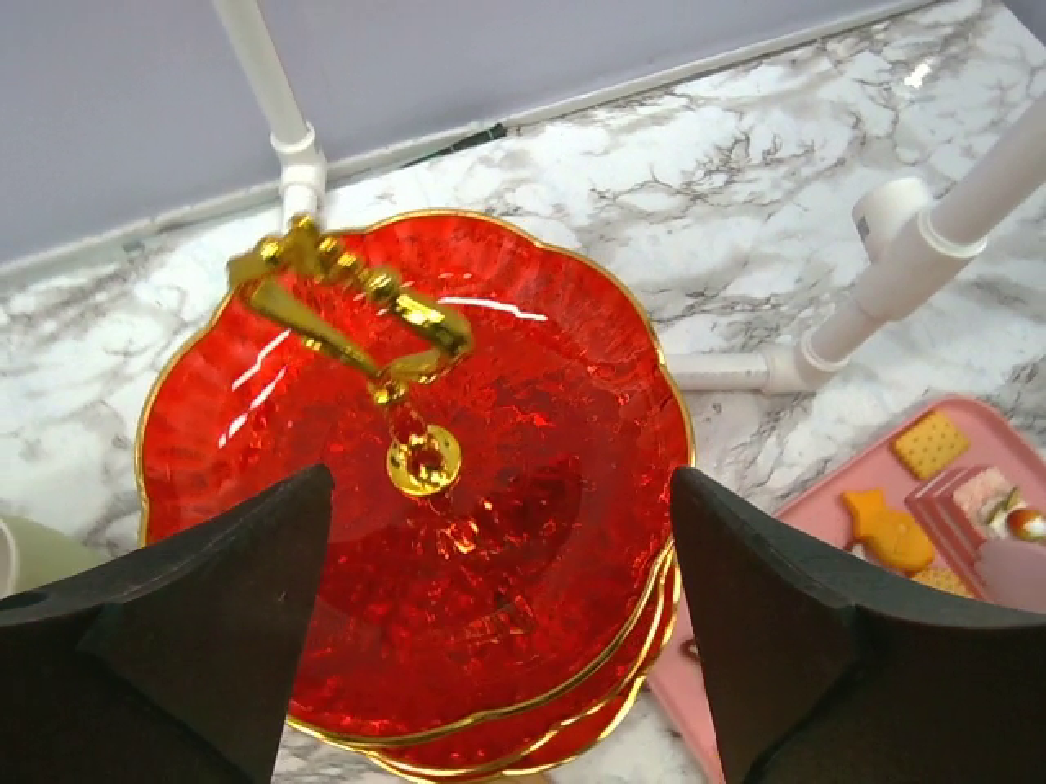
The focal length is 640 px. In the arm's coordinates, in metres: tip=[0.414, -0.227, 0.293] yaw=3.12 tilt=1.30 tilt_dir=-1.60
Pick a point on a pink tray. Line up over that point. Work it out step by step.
Pink tray: pixel (814, 513)
Where the gripper would land: (509, 611)
Offset right in the image ≈ 0.201 m
Offset up in the image ≈ 0.060 m
Image right, in the arm's axes = (cos(yaw), sin(yaw)) = (cos(3.12), sin(3.12)) = (-1.000, 0.022)
Image up, in the arm's axes = (-sin(yaw), cos(yaw)) = (-0.022, -1.000)
Move = offset right · image right + offset up · image up = 0.201 · (-1.000, 0.022) + 0.060 · (-0.022, -1.000) = (-0.202, -0.056) m
New position = tip + move = (0.414, -0.227) + (-0.202, -0.056) = (0.212, -0.283) m
Length of the move = √((-0.202)² + (-0.056)²) = 0.210 m
Lined up already (within 0.02 m)? 0.210 ≥ 0.02, so no
